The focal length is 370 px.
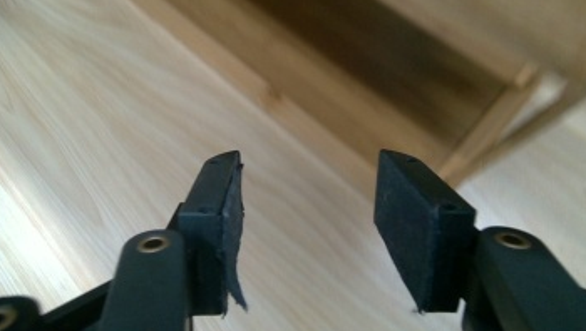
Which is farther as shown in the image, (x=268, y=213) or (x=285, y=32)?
(x=285, y=32)

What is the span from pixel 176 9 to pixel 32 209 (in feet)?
0.738

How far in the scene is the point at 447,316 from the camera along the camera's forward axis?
26.4 cm

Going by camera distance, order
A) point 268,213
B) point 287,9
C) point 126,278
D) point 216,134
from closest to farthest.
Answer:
point 126,278 < point 268,213 < point 216,134 < point 287,9

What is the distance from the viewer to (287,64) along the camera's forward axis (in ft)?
1.100

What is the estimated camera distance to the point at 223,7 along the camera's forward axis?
357mm

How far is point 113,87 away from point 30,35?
111 millimetres

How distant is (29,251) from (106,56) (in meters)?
0.184

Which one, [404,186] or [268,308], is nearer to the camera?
[404,186]

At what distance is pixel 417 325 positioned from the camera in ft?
0.860

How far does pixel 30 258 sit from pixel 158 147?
12.5 cm

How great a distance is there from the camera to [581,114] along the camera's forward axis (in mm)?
327

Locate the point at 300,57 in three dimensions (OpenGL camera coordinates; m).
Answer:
(0.007, 0.101, -0.338)

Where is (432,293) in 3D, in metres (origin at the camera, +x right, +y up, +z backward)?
(0.029, -0.027, -0.078)

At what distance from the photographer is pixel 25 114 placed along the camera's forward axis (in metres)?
0.310

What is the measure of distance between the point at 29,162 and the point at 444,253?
33.4 centimetres

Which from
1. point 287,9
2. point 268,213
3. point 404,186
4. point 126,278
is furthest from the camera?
point 287,9

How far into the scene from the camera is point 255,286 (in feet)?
0.877

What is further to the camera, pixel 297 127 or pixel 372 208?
pixel 297 127

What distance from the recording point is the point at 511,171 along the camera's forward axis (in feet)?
1.003

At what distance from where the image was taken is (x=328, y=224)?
0.285m

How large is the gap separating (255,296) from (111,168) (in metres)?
0.157

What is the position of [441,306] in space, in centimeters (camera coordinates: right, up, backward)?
(3.1, -3.0, -7.9)
